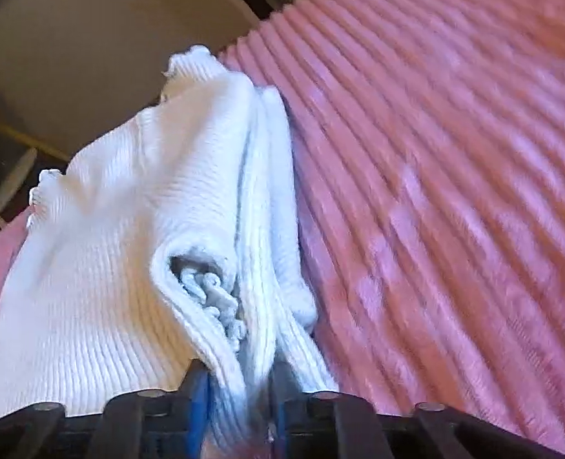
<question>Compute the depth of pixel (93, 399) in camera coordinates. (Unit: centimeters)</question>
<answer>15.5 centimeters.</answer>
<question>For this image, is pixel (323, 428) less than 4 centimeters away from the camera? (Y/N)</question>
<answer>N.</answer>
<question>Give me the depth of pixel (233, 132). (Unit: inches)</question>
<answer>8.8 inches.</answer>
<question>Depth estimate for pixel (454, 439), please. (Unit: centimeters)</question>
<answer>7.6 centimeters.</answer>
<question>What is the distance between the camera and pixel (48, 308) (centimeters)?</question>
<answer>22.1 centimeters.</answer>
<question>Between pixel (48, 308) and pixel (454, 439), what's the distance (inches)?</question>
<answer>8.2 inches.</answer>
